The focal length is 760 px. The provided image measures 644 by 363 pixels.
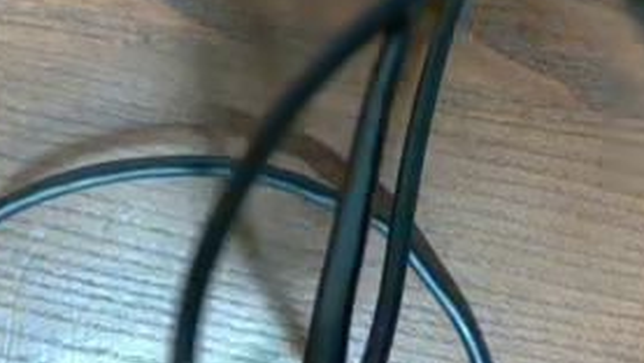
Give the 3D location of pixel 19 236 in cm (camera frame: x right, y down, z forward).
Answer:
(-6.9, 1.2, 17.1)

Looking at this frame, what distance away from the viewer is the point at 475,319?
18.0 centimetres

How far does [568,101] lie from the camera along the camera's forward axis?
176mm

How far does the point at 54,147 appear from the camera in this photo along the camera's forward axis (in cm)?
16.9

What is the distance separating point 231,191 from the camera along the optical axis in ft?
0.567

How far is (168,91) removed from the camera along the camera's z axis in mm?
170

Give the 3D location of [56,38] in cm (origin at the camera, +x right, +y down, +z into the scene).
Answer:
(-5.9, -3.2, 16.7)

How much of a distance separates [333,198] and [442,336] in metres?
0.042

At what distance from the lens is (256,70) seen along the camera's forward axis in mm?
171

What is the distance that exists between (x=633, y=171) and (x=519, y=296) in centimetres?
4.0

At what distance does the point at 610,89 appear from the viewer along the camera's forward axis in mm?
177

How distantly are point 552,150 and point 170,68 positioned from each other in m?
0.090

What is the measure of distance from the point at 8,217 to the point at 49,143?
0.064ft

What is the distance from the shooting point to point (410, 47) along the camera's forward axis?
0.171 meters

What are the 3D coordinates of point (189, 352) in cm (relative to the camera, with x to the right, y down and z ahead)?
(-3.1, 4.0, 17.6)

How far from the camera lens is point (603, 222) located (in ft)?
0.590

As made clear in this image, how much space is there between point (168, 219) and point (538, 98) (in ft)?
0.295
